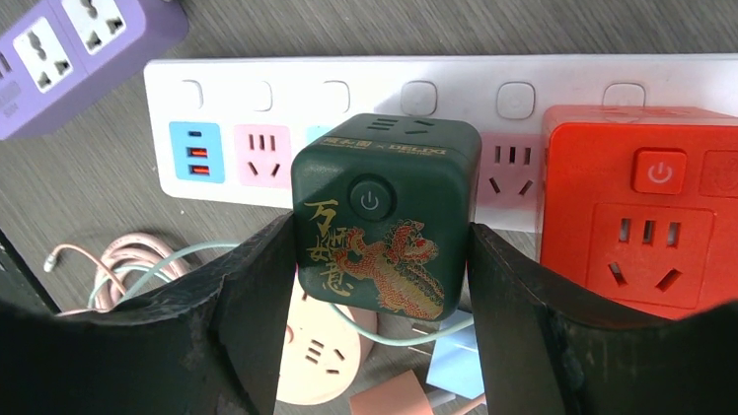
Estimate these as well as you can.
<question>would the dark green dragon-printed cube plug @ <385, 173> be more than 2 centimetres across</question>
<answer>Yes</answer>
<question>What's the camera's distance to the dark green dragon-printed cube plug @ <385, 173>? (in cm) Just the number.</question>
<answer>12.6</answer>
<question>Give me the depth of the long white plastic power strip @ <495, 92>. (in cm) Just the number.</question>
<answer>18.3</answer>
